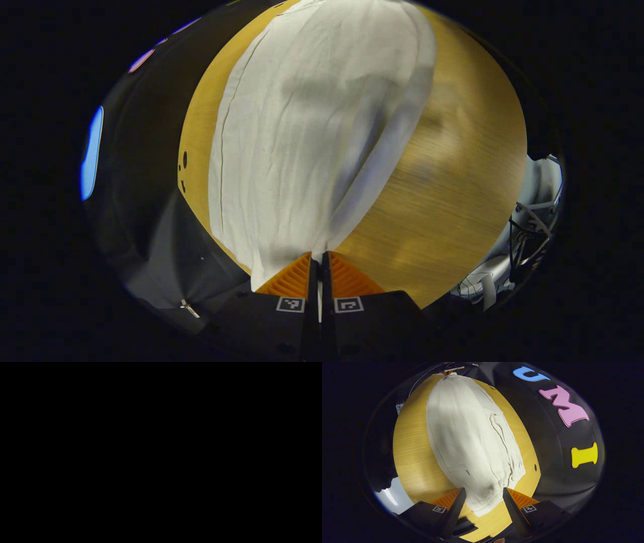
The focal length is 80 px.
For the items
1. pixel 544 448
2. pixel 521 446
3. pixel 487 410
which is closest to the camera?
pixel 487 410

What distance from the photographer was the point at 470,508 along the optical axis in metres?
0.13

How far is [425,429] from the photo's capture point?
117 millimetres

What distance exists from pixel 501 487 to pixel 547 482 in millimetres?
673

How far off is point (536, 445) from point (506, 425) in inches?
17.20

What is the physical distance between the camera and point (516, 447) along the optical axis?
0.32 metres

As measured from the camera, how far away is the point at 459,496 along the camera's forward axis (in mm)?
103

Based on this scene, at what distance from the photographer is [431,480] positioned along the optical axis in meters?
0.11

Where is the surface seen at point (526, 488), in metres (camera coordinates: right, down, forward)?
(0.204, 0.180, 0.311)

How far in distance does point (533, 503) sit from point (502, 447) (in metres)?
0.20

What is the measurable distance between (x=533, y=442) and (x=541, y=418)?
0.24 metres

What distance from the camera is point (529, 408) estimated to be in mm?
472

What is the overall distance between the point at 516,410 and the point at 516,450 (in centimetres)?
52.7

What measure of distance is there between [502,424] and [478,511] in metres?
0.34

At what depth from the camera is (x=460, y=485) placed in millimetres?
139

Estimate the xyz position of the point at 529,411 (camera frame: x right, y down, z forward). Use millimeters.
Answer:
(371, -391, 488)

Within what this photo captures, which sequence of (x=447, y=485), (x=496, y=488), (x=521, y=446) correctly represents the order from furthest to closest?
(x=521, y=446)
(x=496, y=488)
(x=447, y=485)

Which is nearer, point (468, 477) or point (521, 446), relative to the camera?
point (468, 477)

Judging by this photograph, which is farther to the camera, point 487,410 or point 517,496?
point 487,410

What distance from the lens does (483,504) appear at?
145 millimetres

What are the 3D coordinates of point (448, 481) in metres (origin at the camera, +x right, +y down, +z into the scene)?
(-0.061, 0.053, 0.125)

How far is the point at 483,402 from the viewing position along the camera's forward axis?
272 mm

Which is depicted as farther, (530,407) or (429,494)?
(530,407)
